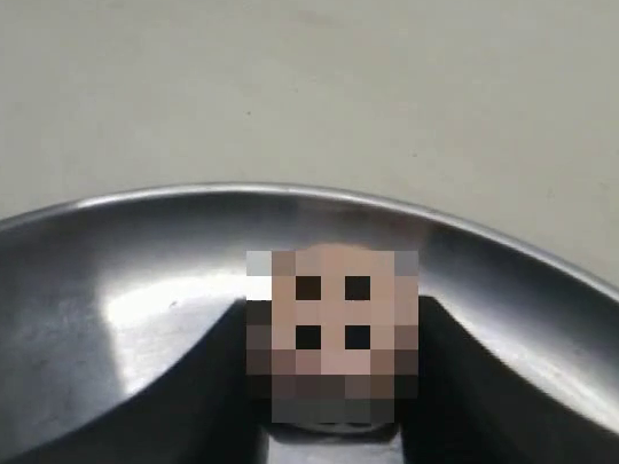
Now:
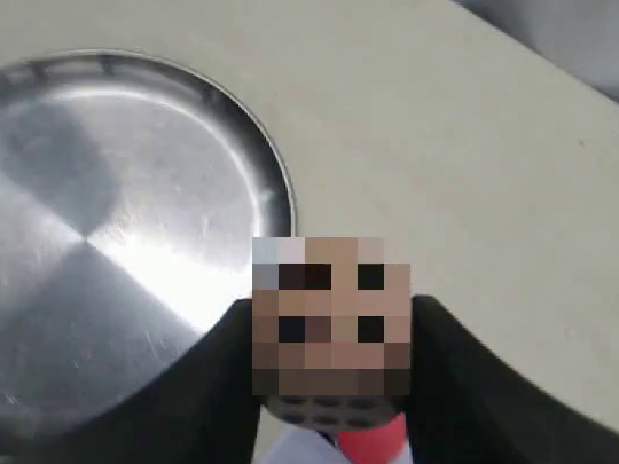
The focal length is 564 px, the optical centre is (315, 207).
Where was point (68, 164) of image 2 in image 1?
out of view
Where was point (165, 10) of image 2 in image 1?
[416, 150]
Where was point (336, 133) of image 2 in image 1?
out of view
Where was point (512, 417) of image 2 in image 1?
on the gripper
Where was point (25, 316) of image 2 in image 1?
out of view
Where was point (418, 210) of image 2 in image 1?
out of view
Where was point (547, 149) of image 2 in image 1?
out of view
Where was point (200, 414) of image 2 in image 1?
on the gripper
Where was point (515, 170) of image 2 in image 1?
out of view
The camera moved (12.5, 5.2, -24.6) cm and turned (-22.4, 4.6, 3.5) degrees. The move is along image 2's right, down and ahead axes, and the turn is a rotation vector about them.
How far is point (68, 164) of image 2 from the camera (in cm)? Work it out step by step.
Same point in image 1: out of view, so can't triangulate
Depth ≈ 36.8 cm
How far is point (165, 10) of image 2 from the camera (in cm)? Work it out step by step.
Same point in image 1: (416, 150)
Lens distortion: small
Without the rotation = (416, 150) rotated by (22.4, -4.6, -3.5) degrees = (368, -99)
Shift in x = 368 − 165 = 203 px
Pixels from centre = 368 − 315 = 53 px
Depth = (focal length × move right − pixels from centre × move ahead) / shift = (564 × 12.5 − 53 × (-24.6)) / 203 = (7050 − (-1303.8)) / 203 = 8353.8 / 203 = 41.2 cm
